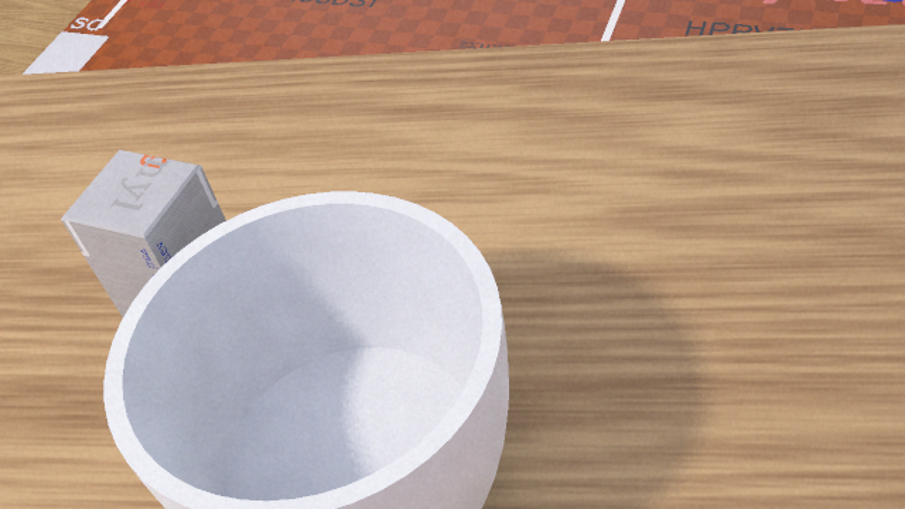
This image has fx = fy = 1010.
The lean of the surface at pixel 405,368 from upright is 90°.
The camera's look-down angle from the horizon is 47°.
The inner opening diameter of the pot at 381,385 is 9.7 centimeters.
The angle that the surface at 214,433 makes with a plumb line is 15°.
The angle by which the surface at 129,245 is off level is 90°.
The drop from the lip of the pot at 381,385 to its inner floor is 6.1 centimeters.
